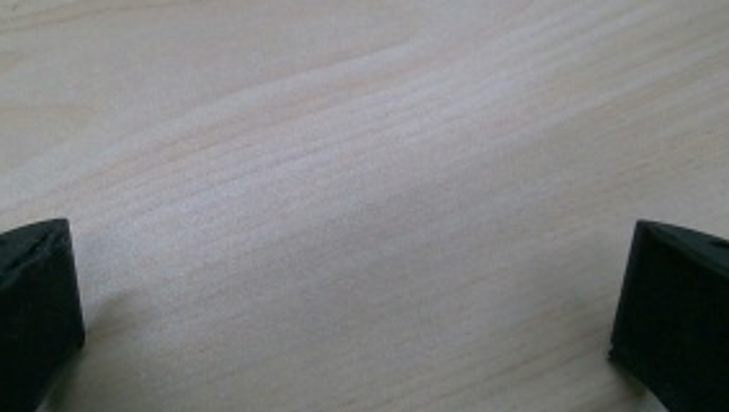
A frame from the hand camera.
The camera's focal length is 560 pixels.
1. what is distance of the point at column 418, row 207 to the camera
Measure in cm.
11.1
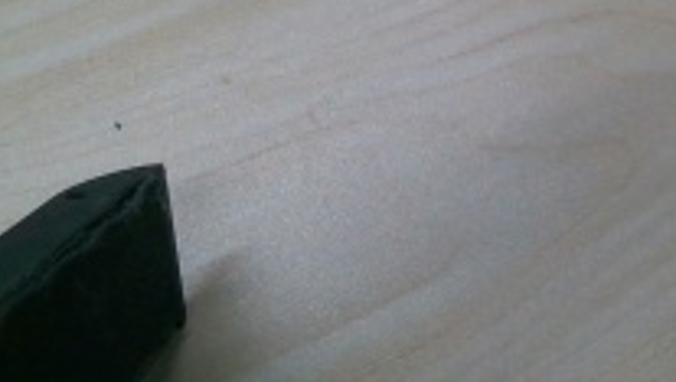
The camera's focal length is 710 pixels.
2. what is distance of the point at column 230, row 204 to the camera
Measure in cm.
10.9
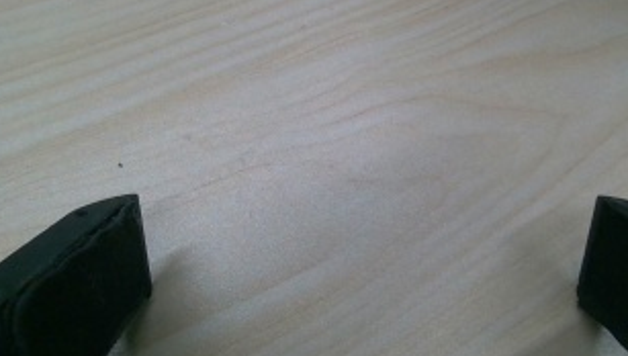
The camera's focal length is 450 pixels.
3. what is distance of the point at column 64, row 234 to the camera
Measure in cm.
7.0
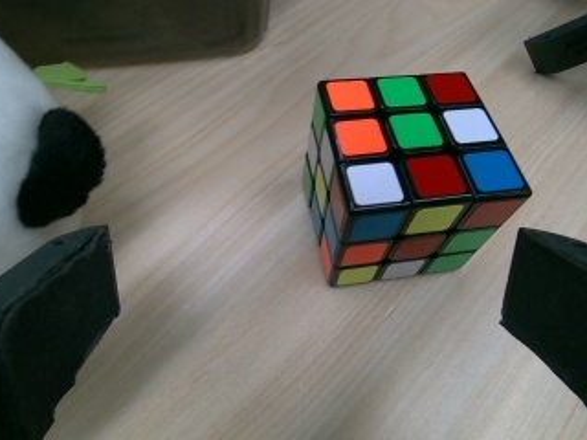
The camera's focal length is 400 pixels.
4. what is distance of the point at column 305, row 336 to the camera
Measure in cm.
15.3
